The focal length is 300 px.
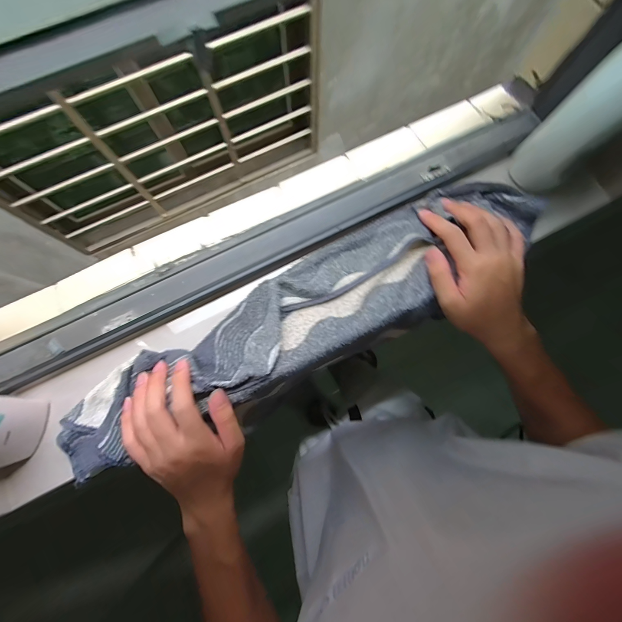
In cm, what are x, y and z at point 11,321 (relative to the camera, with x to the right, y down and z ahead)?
(-35.1, 1.2, 35.0)

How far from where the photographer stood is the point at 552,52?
1.176 feet

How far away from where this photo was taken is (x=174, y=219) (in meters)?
1.498

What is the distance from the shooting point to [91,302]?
0.347m

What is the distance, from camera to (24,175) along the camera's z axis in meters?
1.082

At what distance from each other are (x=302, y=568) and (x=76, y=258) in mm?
1557

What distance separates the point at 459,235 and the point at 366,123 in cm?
143.0

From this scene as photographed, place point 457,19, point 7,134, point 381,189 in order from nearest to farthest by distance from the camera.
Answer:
point 381,189 → point 7,134 → point 457,19

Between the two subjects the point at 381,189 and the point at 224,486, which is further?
the point at 381,189

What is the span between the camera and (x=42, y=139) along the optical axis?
1029mm

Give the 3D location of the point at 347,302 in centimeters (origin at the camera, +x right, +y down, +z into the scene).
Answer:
(4.0, -0.9, 33.2)

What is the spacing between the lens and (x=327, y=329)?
0.325m

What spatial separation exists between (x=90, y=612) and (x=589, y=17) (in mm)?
1502

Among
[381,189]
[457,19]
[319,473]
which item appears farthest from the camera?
[457,19]

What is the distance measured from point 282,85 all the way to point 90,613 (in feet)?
5.932

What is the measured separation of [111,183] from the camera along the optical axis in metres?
1.267

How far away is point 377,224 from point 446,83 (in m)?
1.710

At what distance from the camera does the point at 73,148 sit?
3.642 ft

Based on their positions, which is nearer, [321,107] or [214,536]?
[214,536]

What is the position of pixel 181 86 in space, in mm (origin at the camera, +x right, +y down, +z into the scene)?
(-467, -814, 1081)

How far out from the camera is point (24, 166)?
1049mm

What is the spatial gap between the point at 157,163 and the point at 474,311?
1452 millimetres

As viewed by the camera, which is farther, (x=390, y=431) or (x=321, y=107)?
(x=321, y=107)
